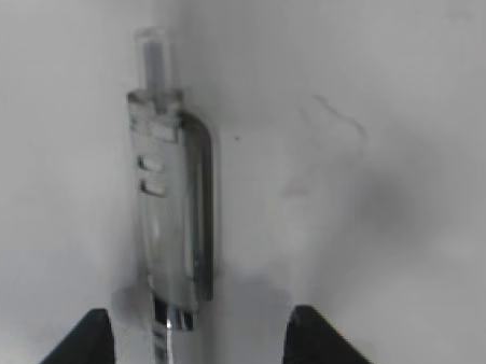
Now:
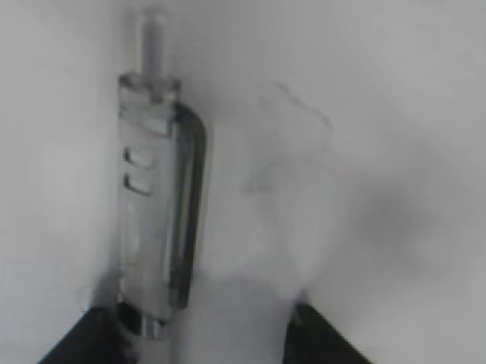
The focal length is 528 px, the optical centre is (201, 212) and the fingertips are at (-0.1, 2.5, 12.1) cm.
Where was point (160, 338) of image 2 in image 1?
[188, 329]
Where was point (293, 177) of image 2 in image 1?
[327, 180]
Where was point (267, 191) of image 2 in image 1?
[302, 193]
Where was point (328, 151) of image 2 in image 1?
[361, 156]
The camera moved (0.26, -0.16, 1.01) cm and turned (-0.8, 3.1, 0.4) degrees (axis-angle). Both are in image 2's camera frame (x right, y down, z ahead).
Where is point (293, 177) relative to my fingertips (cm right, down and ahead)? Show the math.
Same point in image 1: (327, 180)
Lens distortion: small
Corrected for the turn = (327, 180) rotated by (0.8, -3.1, -0.4) degrees = (297, 172)
Parallax in y = 172 - 177 = -5 px, too small to triangulate
Depth by eye: about 10.4 cm
Right of the camera = (x - centre x) * depth / focal length = (293 - 201) * 10.4 / 528 = 1.8 cm
Down from the camera = (y - centre y) * depth / focal length = (177 - 212) * 10.4 / 528 = -0.7 cm
Offset = (right, down, depth) - fingertips = (1.8, -0.7, 10.4) - (-0.1, 2.5, 12.1) = (1.9, -3.2, -1.7) cm
Between the fingers? no
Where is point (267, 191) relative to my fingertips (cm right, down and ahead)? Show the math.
Same point in image 1: (302, 193)
Lens distortion: small
Corrected for the turn = (302, 193) rotated by (0.8, -3.1, -0.4) degrees = (273, 185)
Parallax in x = 273 - 267 = 6 px, too small to triangulate
Depth by eye: about 10.5 cm
Right of the camera = (x - centre x) * depth / focal length = (267 - 201) * 10.5 / 528 = 1.3 cm
Down from the camera = (y - centre y) * depth / focal length = (191 - 212) * 10.5 / 528 = -0.4 cm
Offset = (right, down, depth) - fingertips = (1.3, -0.4, 10.5) - (-0.1, 2.5, 12.1) = (1.4, -2.9, -1.6) cm
Between the fingers? no
